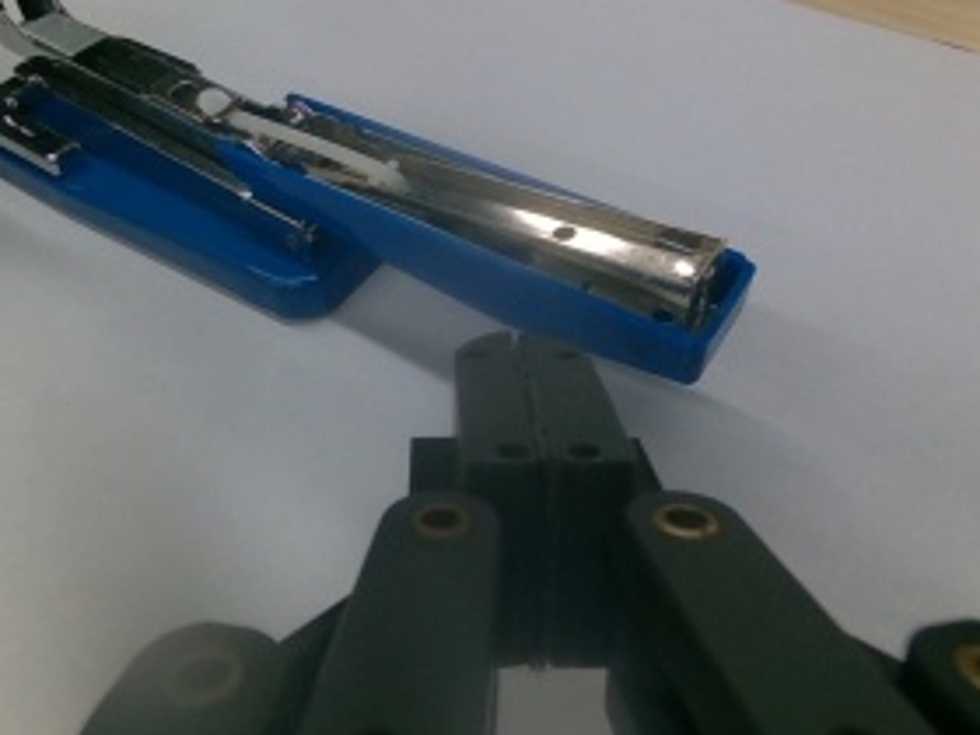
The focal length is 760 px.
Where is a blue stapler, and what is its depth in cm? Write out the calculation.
Position in the image: (281, 197)
Edges: (300, 316), (373, 123)
Apparent span = √((373 - 300)² + (316 - 123)²) = 206 px
Actual span ≈ 4.6 cm
Depth = focal length · actual span / apparent span = 760 · 4.6 / 206 = 17.0 cm
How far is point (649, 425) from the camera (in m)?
0.15
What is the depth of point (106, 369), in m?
0.17
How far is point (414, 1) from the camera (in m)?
0.27
